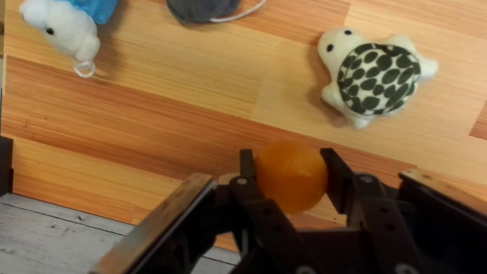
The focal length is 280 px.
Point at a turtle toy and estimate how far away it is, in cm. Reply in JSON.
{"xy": [379, 77], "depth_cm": 16.5}
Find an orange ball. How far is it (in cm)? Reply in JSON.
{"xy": [292, 177], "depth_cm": 14.4}
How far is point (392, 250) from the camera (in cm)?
7.5
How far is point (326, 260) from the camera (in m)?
0.082
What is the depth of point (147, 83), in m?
0.207
